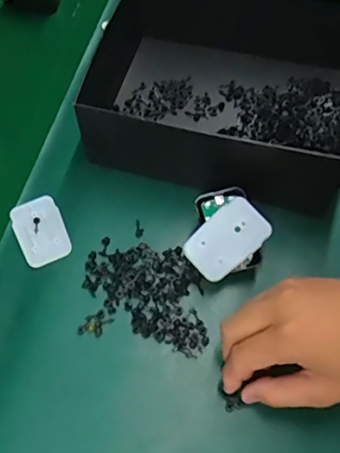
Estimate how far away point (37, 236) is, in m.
0.47
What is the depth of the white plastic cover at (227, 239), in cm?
42.4
